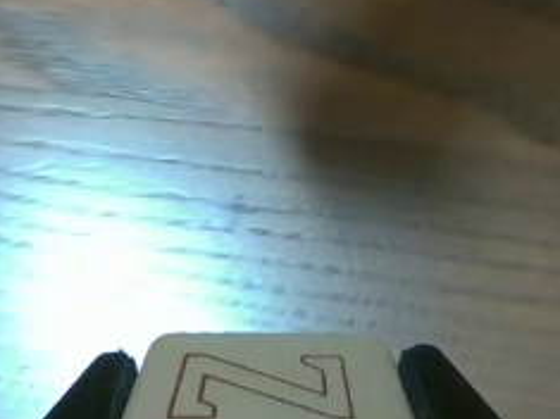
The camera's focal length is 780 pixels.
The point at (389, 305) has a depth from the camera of 5.8 inches.
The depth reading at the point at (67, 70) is 5.4 inches.
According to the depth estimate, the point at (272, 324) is 5.9 inches from the camera.
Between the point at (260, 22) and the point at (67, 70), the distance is 1.4 inches.
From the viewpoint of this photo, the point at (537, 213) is 5.4 inches away.
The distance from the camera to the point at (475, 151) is 5.3 inches.
